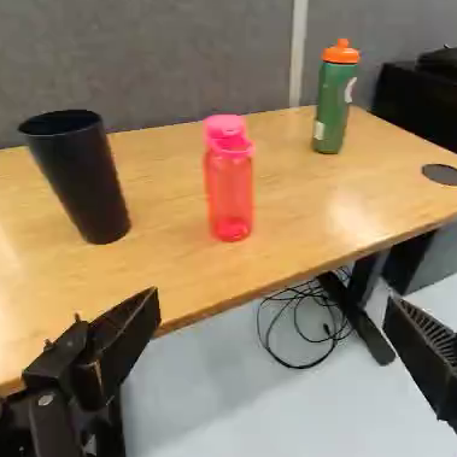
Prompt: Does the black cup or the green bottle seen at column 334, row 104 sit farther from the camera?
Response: I think the green bottle.

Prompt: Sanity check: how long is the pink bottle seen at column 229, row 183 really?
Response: around 17.5 centimetres

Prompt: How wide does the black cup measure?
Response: 8.1 centimetres wide.

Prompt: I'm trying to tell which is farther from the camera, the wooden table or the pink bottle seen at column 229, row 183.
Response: The wooden table is farther.

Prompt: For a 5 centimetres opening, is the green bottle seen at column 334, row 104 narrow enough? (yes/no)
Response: No

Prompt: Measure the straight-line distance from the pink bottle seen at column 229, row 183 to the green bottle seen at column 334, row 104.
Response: Around 36.4 centimetres, point to point.

